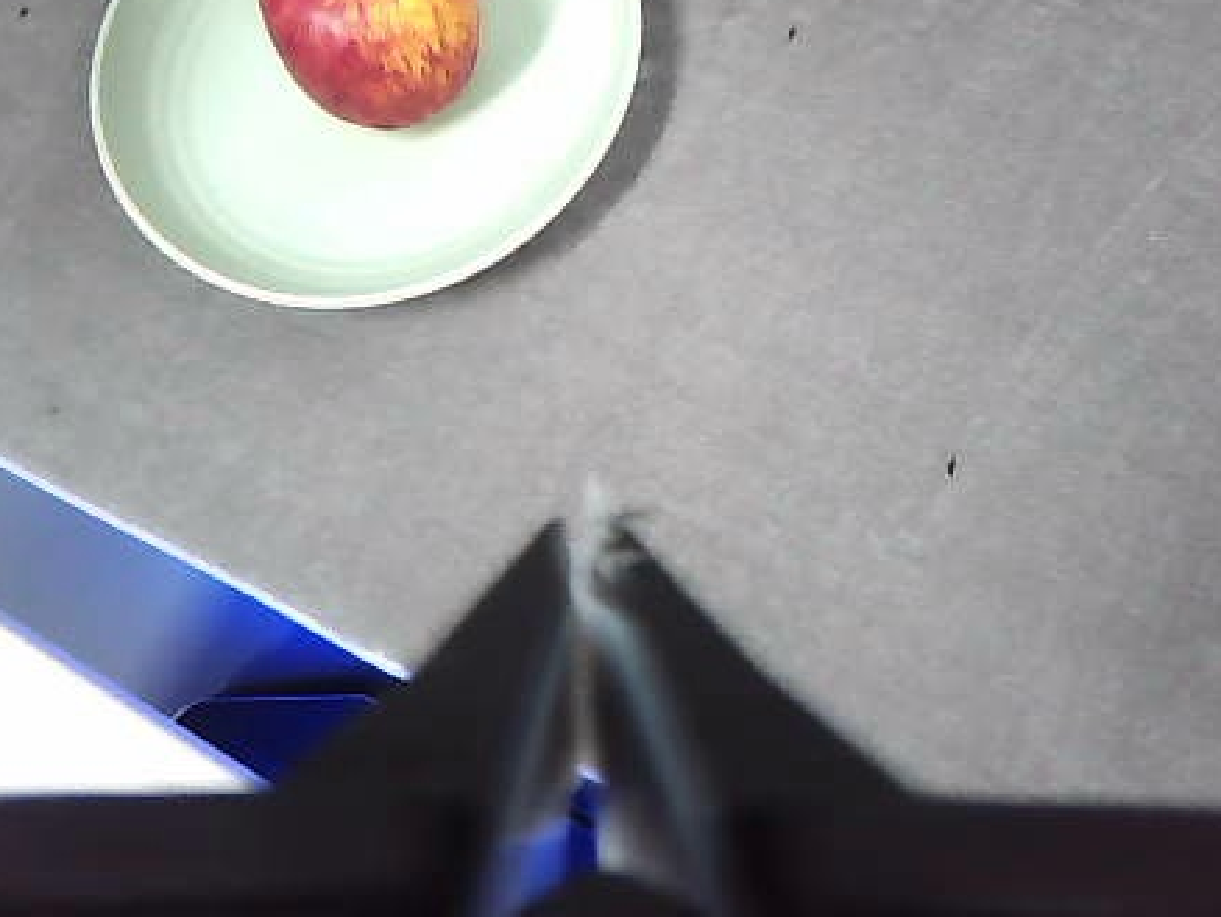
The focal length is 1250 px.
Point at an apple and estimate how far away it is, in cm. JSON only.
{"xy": [366, 12], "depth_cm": 39.6}
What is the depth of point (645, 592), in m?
0.11
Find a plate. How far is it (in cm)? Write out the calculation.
Pixel: (263, 190)
Edges: (93, 62), (639, 62)
Apparent size = 639 - 93 = 546 px
Actual size ~ 19.7 cm
Depth = focal length * actual size / apparent size = 1250 * 19.7 / 546 = 45.1 cm
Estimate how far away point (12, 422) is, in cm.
43.6
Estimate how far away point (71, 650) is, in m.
0.42
